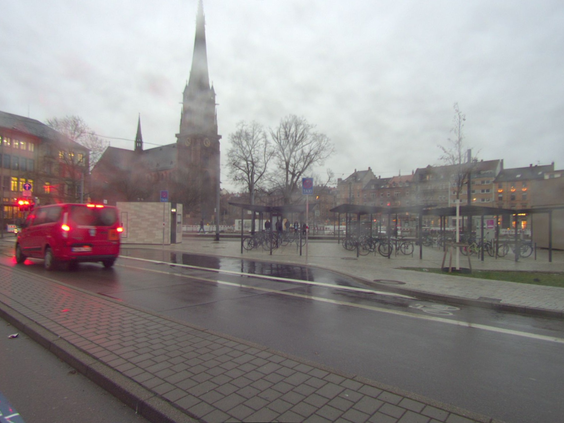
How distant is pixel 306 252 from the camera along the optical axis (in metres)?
19.8

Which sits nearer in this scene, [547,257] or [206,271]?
[206,271]

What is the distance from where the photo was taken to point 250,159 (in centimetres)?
6361

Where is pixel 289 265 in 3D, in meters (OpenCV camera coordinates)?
(0.26, 1.96, 13.29)

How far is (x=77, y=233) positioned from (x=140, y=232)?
45.7 feet

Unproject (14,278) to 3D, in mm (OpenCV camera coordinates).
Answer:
(-6301, 1529, 7943)

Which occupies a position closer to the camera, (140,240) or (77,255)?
(77,255)

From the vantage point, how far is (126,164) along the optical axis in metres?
74.7

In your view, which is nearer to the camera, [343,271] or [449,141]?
[343,271]

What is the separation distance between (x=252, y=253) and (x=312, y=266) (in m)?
6.32

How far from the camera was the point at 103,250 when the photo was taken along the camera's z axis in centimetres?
1000

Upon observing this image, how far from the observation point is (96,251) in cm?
981

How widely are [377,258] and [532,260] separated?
23.6 ft

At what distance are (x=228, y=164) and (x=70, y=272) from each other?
53427 millimetres

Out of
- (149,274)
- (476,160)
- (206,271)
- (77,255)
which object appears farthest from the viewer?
(149,274)

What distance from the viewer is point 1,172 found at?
222 ft

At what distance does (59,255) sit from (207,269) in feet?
14.4

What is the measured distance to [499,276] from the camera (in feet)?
38.6

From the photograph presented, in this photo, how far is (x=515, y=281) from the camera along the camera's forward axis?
10.4 metres

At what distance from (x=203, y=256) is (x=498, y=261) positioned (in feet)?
44.8

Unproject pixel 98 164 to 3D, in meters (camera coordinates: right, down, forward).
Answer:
(-34.76, -8.73, 64.61)

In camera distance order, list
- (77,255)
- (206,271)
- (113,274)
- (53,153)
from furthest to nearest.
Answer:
(53,153) > (206,271) > (113,274) > (77,255)

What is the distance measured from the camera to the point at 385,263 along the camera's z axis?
1564cm
